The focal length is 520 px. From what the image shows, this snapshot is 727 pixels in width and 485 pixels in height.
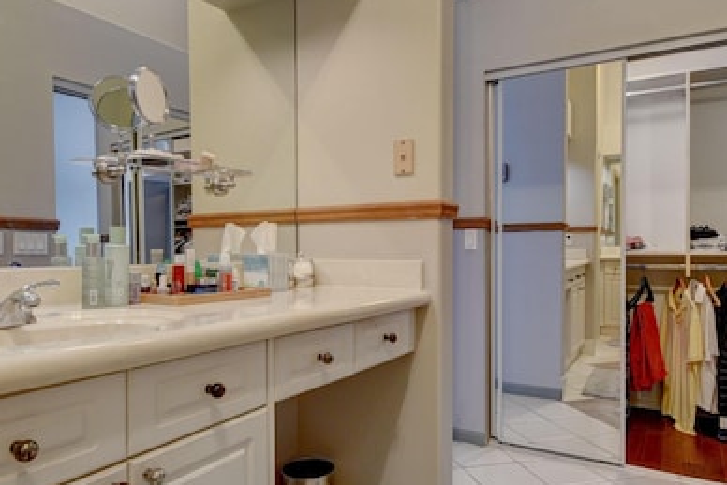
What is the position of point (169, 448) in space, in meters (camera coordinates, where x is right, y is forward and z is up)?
(-0.34, 0.95, -0.37)

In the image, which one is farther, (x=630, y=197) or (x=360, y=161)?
(x=630, y=197)

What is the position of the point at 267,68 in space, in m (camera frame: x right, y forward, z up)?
(-0.37, 2.05, 0.68)

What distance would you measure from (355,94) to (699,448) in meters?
2.38

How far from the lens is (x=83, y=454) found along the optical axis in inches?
32.1

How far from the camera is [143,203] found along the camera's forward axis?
5.61 feet

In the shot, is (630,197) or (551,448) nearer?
(551,448)

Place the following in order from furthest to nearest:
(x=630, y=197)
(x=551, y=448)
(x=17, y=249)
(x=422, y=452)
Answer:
(x=630, y=197) > (x=551, y=448) > (x=422, y=452) > (x=17, y=249)

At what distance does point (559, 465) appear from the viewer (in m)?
2.42

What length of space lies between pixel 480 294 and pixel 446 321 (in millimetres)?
886

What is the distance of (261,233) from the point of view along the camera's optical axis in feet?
6.36

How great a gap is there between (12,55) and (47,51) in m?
0.09

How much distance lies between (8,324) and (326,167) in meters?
1.14

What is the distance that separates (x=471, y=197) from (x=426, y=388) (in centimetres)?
118

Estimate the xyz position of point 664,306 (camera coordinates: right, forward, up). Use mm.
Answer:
(1692, 2826, -356)

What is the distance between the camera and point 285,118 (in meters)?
2.05

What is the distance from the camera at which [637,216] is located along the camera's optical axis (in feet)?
10.0

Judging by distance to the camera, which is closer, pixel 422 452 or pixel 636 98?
pixel 422 452

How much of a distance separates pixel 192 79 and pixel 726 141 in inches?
112

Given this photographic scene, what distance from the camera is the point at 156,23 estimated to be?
1.78 metres

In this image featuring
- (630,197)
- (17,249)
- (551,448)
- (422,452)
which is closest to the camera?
(17,249)

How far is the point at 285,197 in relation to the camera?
2049mm

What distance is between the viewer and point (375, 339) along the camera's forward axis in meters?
1.54
